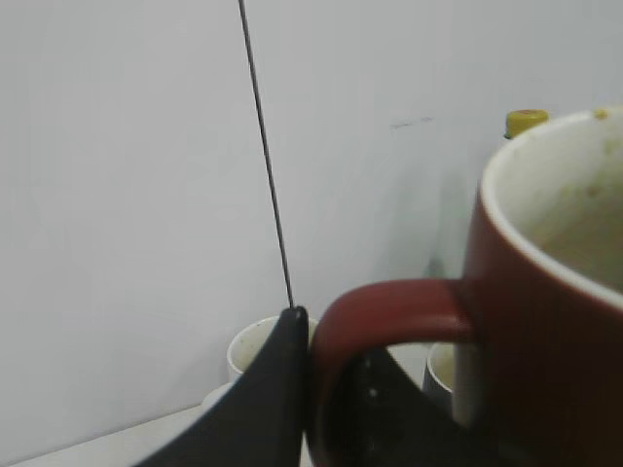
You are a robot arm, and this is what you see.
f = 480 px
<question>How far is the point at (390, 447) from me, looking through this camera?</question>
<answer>6.4 centimetres.</answer>
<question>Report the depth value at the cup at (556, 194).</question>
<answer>10.5 centimetres.</answer>
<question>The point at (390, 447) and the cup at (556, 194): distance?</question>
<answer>6.9 centimetres.</answer>
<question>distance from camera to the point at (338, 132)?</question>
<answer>42.5 centimetres.</answer>
